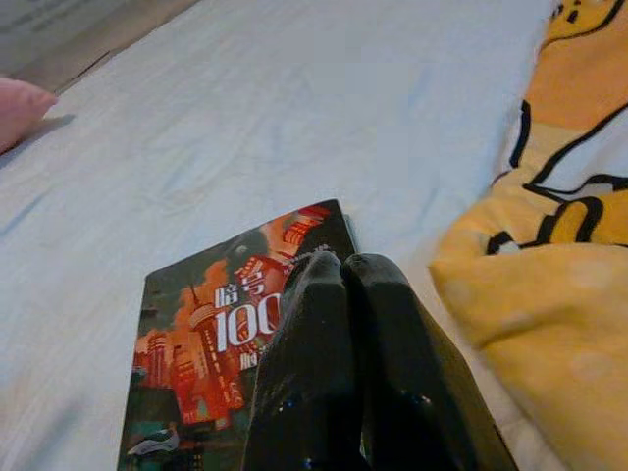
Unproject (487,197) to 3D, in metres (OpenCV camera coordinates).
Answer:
(0.092, -0.018, 0.209)

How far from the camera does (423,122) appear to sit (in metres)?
0.307

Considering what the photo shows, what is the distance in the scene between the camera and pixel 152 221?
1.097 feet

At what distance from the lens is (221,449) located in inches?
6.92

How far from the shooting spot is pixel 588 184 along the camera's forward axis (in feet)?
0.610

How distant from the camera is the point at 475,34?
1.238 ft

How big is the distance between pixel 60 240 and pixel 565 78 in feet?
1.422

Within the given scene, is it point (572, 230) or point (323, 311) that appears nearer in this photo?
point (323, 311)

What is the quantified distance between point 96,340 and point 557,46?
39.3 cm

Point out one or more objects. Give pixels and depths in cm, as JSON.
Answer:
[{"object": "book", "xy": [205, 353], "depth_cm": 21.2}]

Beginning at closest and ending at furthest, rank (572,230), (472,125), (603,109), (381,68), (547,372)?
(547,372) → (572,230) → (603,109) → (472,125) → (381,68)

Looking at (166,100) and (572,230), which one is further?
(166,100)

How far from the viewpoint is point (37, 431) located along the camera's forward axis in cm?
22.3

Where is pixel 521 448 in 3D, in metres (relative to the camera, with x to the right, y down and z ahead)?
(0.072, 0.075, 0.135)

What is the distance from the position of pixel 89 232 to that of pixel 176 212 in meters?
0.093

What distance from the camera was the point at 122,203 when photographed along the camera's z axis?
37.5cm

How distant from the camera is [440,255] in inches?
6.96

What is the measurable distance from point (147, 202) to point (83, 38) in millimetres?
706
